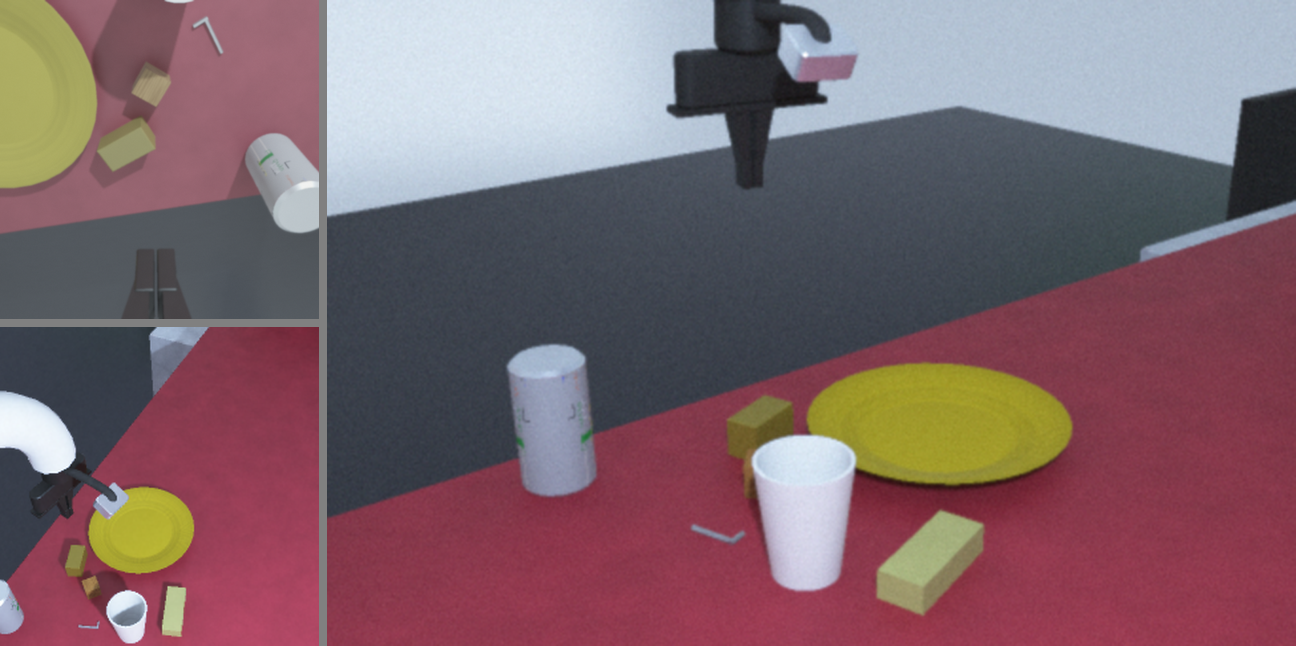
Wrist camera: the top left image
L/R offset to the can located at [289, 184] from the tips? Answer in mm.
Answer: 135 millimetres to the right
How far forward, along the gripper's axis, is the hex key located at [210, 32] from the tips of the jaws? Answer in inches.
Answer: 10.7 inches
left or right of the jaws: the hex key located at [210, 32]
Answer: right
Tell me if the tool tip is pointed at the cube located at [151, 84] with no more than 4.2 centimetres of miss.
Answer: yep
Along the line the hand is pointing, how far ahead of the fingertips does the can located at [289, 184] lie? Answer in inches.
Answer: 6.6 inches
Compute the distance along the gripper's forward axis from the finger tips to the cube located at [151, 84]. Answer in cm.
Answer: 24.5 centimetres
